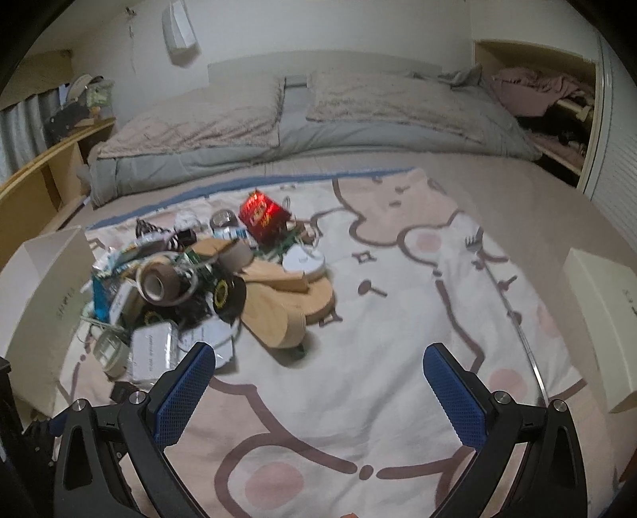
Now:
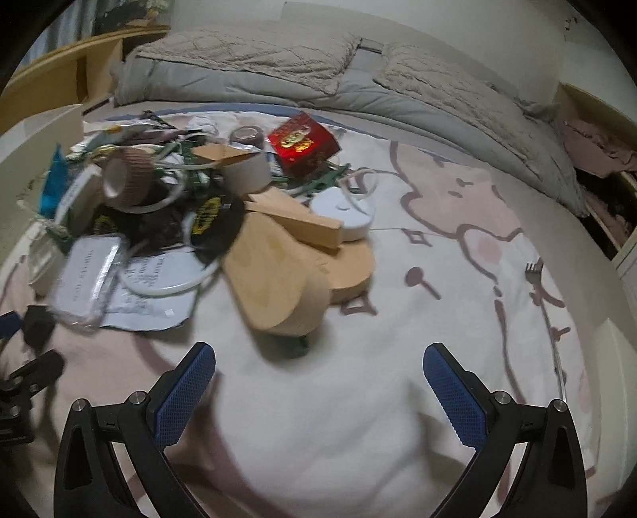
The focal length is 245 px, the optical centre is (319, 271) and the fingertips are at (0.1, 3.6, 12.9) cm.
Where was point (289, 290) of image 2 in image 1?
[281, 324]
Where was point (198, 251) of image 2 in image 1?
[223, 317]
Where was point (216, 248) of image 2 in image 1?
[234, 312]
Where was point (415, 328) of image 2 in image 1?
[370, 321]
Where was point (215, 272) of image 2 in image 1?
[238, 326]
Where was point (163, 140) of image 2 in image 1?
[166, 245]
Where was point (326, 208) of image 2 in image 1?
[292, 264]
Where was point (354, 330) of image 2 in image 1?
[330, 334]
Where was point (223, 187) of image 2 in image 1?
[223, 269]
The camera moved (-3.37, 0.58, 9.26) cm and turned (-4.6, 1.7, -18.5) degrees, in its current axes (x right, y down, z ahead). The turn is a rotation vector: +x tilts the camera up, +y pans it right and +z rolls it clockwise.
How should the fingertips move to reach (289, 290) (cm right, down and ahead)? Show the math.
In image 1: (281, 324)
Lens distortion: too large to triangulate
Estimated depth ≈ 10.8 cm
Right of the camera = (x − centre x) × depth ÷ focal length = (289 − 319) × 10.8 ÷ 245 = -1.3 cm
Down from the camera = (y − centre y) × depth ÷ focal length = (290 − 271) × 10.8 ÷ 245 = 0.8 cm
Offset = (right, down, depth) − fingertips = (-1.3, 0.8, 10.8) − (0.1, 3.6, 12.9) = (-1.4, -2.8, -2.1) cm
If I closed now, would that point be between the fingertips? no
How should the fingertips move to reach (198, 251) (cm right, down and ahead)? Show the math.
In image 1: (223, 317)
Lens distortion: too large to triangulate
Estimated depth ≈ 14.6 cm
Right of the camera ≈ -7.9 cm
Down from the camera ≈ -1.3 cm
Offset = (right, down, depth) − fingertips = (-7.9, -1.3, 14.6) − (0.1, 3.6, 12.9) = (-8.0, -4.9, 1.7) cm
If I closed now, would that point be between the fingertips? no
